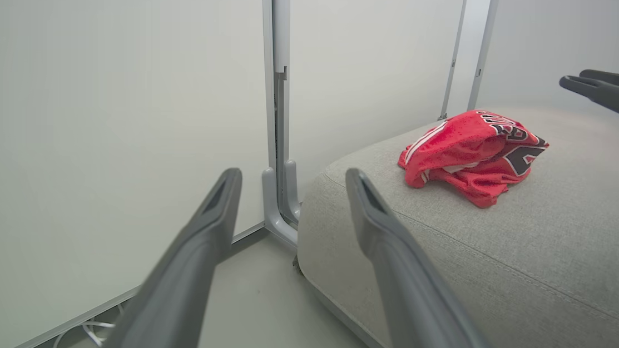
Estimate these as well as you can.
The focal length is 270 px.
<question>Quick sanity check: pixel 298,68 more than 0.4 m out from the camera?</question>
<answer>Yes</answer>
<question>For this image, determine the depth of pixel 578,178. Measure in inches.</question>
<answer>Approx. 16.0 in</answer>
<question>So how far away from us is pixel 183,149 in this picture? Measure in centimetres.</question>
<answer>Approx. 55.5 cm</answer>
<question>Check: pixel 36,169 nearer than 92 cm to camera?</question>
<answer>Yes</answer>
